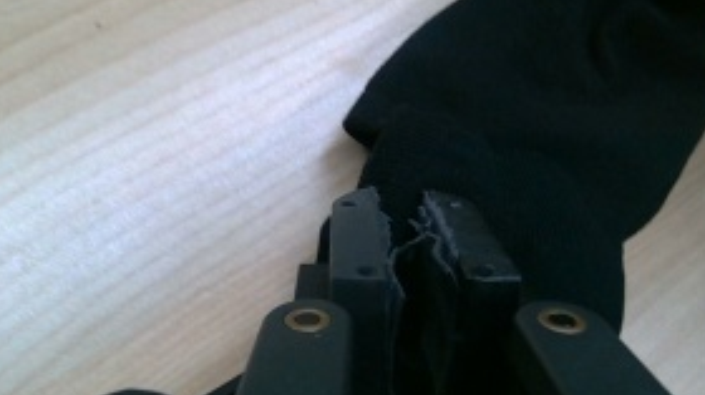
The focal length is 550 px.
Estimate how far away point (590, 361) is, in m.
0.064
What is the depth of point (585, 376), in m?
0.061
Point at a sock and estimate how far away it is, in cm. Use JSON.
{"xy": [565, 89], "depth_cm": 15.5}
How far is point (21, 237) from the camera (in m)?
0.129
